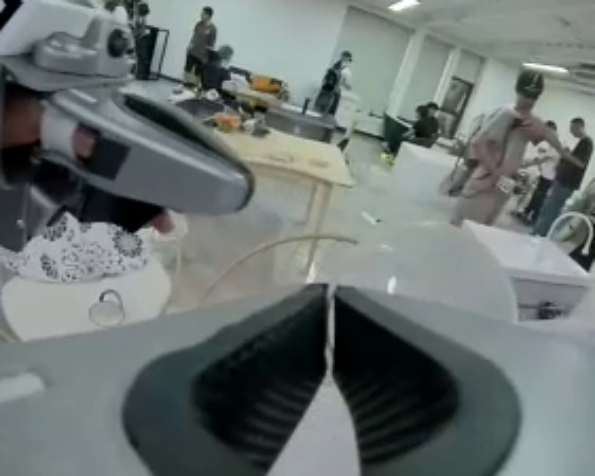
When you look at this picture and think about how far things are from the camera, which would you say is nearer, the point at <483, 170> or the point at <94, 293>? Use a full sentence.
Of the point at <94, 293> and the point at <483, 170>, the one nearer the lens is the point at <94, 293>.
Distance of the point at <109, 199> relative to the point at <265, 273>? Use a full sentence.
The distance of the point at <265, 273> from the point at <109, 199> is about 2.0 meters.
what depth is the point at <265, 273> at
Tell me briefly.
The point at <265, 273> is at a depth of 2.2 meters.
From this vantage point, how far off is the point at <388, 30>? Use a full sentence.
The point at <388, 30> appears at a camera distance of 4.3 meters.
